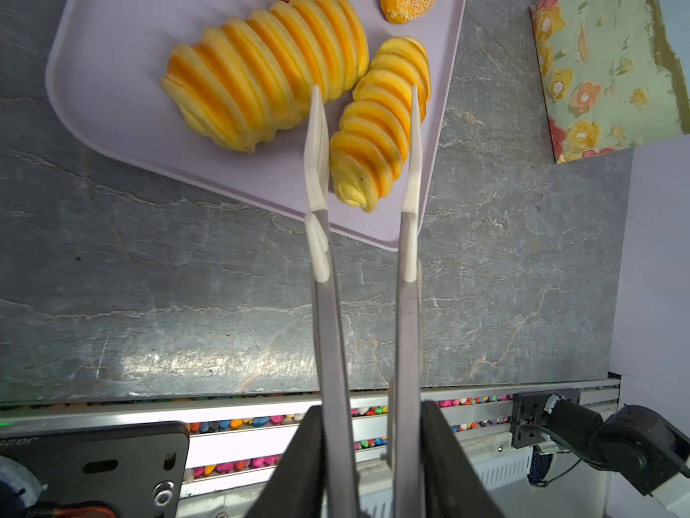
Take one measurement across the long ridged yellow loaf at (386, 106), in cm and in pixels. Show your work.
True size ≈ 13.7 cm
Edge pixels: (346, 203), (415, 40)
Size in the image = √((415 − 346)² + (203 − 40)²) = 177 px
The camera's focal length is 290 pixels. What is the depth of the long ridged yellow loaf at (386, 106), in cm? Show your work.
Distance from the camera = focal length × true size / size in the image = 290 × 13.7 / 177 = 22.4 cm
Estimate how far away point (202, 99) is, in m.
0.172
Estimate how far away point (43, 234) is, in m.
0.162
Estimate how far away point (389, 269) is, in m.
0.290
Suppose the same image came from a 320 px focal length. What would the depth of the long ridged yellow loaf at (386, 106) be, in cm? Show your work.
Distance from the camera = focal length × true size / size in the image = 320 × 13.7 / 177 = 24.8 cm
